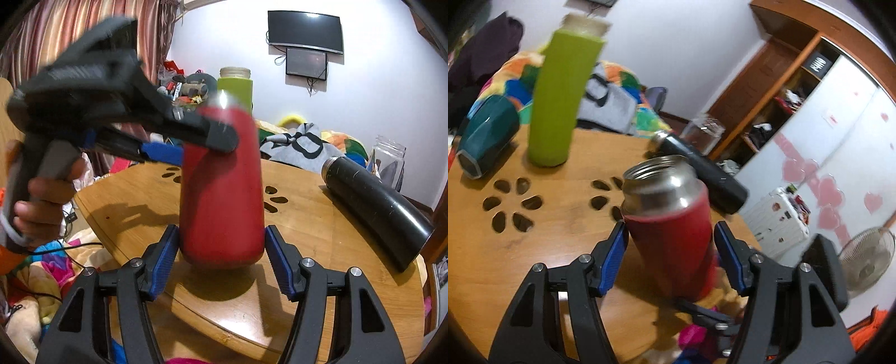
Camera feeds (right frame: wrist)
How wide does the cup at (669, 232) measure? Report lengths in mm. Digits only.
52
Along the viewing direction, how far away is the green bottle at (560, 92)? Report lengths in mm. Digits only.
129
What's the straight distance from the green bottle at (560, 92) over to the cup at (669, 232)? Report lengths in mm. Digits only.
165
